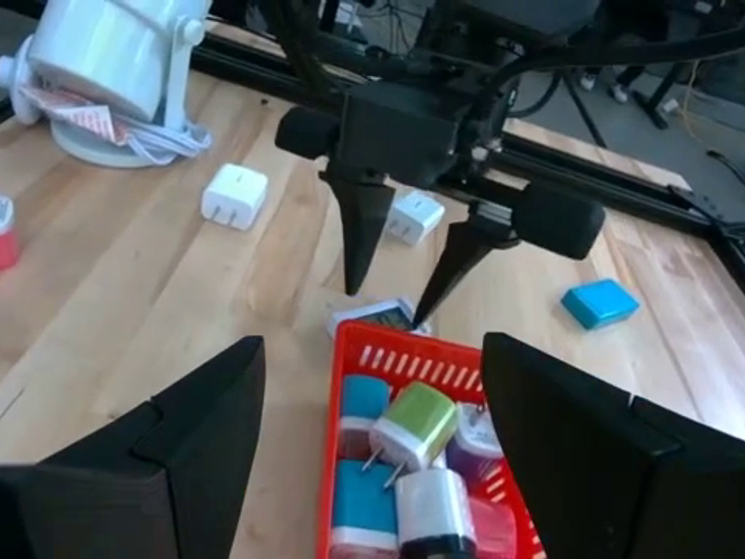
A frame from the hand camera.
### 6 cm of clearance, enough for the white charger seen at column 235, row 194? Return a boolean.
True

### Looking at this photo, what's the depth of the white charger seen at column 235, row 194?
38 cm

